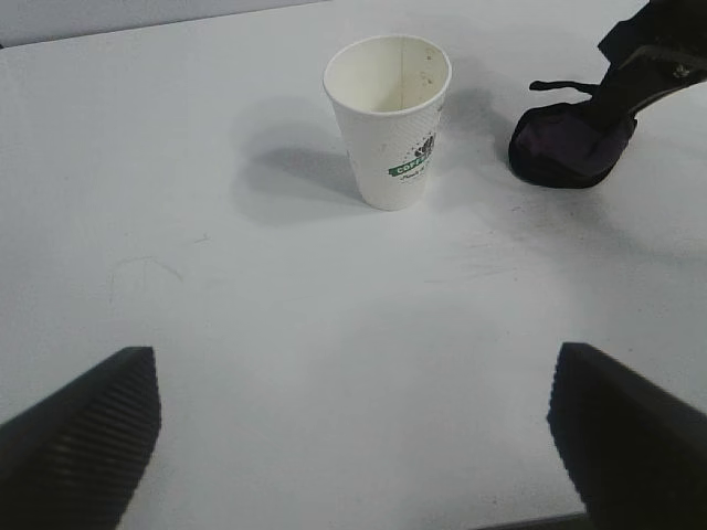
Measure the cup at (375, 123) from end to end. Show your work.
Real size ≈ 12.5 cm
Edge pixels: (360, 192), (396, 35)
Size in the image = √((396 − 360)² + (192 − 35)²) = 161 px
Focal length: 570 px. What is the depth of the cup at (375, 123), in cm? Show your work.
Distance from the camera = focal length × real size / size in the image = 570 × 12.5 / 161 = 44.3 cm
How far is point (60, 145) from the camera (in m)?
0.568
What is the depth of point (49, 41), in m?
0.733
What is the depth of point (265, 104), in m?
0.584
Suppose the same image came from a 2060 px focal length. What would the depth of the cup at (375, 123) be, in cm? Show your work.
Distance from the camera = focal length × real size / size in the image = 2060 × 12.5 / 161 = 159.9 cm
